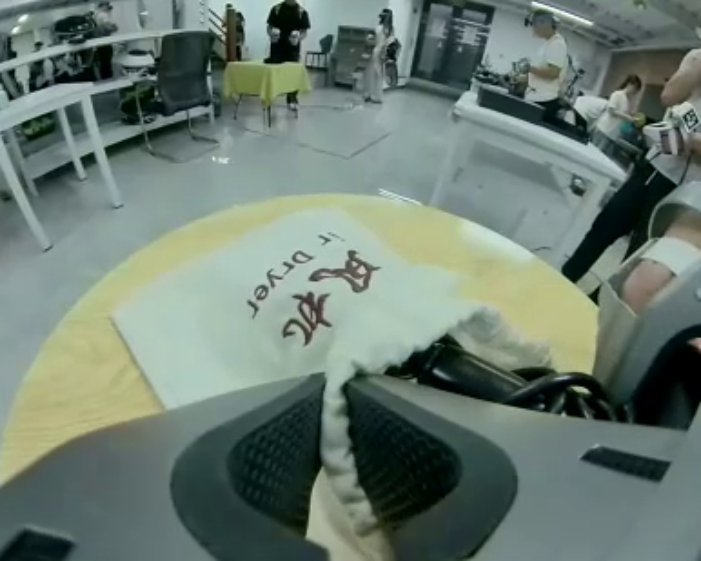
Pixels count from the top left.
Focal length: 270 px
Prompt: I'd like the distance from the camera to the surface at <465, 115>. Measure in cm.
Response: 76.8 cm

Prompt: Using depth, how far is the surface at <558, 302> from the surface at <465, 115>, in cm?
Response: 74.5 cm

Prompt: depth of the surface at <551, 302>
Measure in cm.
Response: 29.4 cm

Prompt: How far back from the lens is the surface at <349, 206>, in cm?
Response: 36.9 cm

